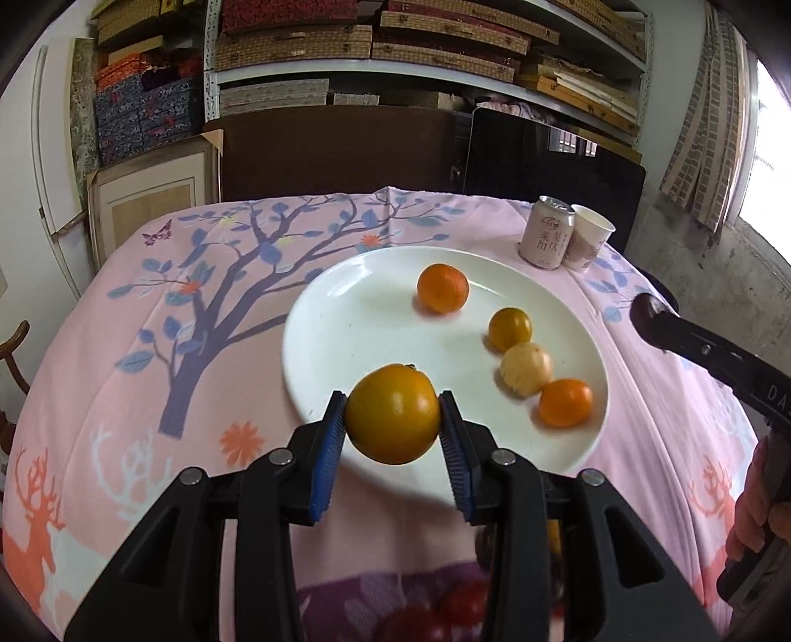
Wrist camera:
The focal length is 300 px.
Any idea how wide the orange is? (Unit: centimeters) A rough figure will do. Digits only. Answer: 5
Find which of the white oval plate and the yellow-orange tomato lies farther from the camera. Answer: white oval plate
